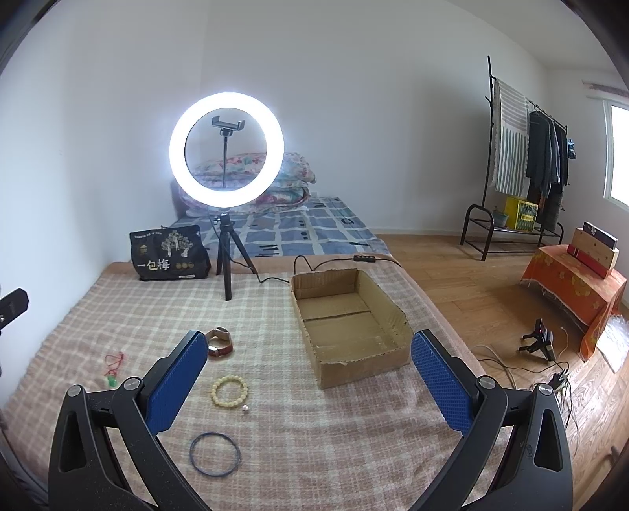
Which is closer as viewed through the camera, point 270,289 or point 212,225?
point 270,289

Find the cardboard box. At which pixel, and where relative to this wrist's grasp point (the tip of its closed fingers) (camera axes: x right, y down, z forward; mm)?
(350, 326), offset (79, 91, 332)

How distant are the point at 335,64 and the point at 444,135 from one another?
102.0 cm

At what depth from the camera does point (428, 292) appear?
1153mm

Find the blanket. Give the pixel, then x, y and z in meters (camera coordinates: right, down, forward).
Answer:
(275, 433), at (-0.045, 0.229, 0.262)

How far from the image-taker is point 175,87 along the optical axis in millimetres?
936

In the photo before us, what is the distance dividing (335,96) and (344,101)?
0.070m

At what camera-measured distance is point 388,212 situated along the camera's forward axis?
6.071 feet

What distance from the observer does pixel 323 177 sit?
1.697 meters

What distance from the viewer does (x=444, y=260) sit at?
1.509m

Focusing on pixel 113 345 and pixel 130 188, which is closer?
pixel 113 345

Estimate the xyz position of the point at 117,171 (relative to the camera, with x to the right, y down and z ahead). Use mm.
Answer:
(-704, -329, 633)

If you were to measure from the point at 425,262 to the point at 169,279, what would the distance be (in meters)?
1.447

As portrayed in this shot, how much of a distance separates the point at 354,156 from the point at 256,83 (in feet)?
2.951

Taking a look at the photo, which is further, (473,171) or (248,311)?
(473,171)

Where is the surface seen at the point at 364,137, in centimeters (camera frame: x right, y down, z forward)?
(40.0, -90.3, 157.7)

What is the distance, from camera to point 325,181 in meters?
1.714

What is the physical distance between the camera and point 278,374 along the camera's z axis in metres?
0.357

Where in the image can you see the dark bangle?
(215, 454)

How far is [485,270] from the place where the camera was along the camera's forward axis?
4.452 ft
